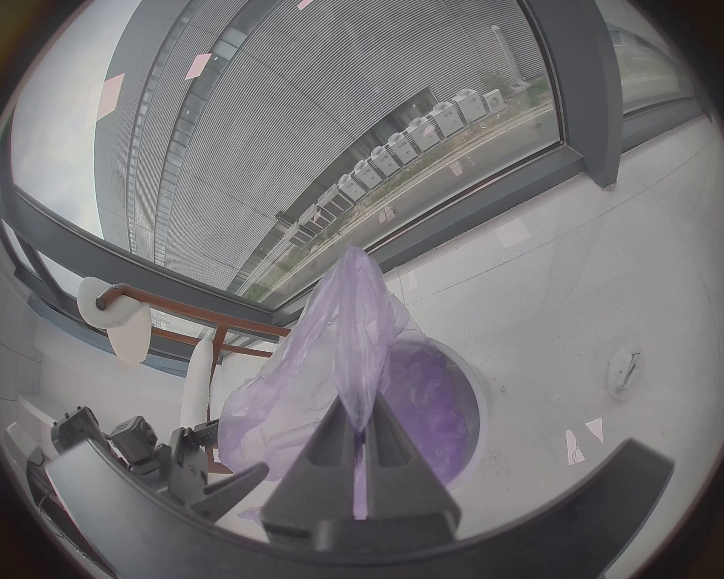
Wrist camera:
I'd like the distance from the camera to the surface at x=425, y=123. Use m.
0.329 metres.
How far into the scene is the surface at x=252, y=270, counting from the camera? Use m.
0.734 metres.
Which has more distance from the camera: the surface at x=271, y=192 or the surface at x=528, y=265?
The surface at x=271, y=192.
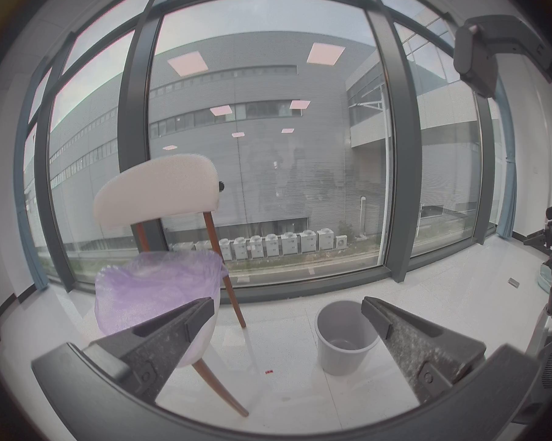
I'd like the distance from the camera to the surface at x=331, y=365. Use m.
0.406 metres.
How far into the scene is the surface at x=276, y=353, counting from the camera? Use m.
0.545 metres.
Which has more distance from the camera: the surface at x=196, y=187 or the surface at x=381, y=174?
The surface at x=381, y=174.
